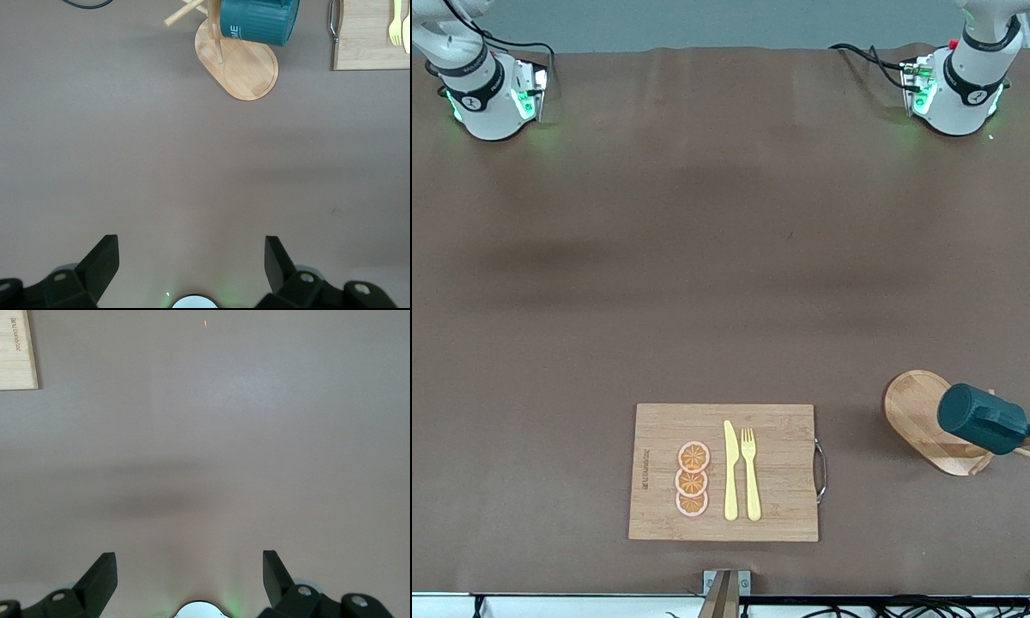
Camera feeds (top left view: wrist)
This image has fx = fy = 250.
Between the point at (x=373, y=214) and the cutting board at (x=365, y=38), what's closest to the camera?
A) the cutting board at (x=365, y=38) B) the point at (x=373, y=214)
A)
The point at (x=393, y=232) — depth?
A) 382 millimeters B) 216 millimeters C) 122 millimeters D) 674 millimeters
D)
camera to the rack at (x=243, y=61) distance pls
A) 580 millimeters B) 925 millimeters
A)
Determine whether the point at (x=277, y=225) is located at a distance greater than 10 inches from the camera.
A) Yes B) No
A)
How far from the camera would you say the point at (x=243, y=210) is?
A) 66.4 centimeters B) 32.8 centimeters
A)
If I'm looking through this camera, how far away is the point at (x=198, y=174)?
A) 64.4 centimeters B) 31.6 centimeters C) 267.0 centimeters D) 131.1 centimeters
A)
